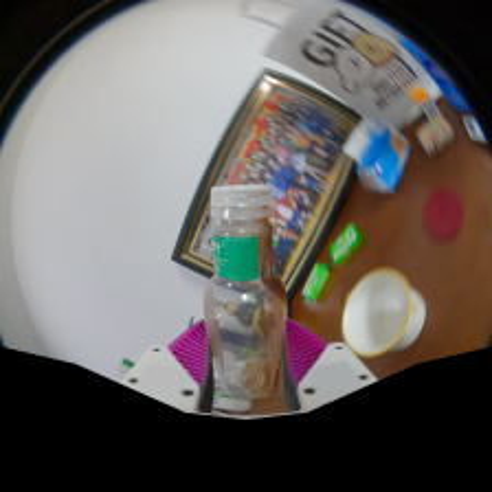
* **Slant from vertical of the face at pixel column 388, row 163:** 31°
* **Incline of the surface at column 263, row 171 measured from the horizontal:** 79°
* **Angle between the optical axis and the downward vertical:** 78°
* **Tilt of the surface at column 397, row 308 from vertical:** 66°
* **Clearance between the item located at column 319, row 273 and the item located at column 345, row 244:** 3.5 centimetres
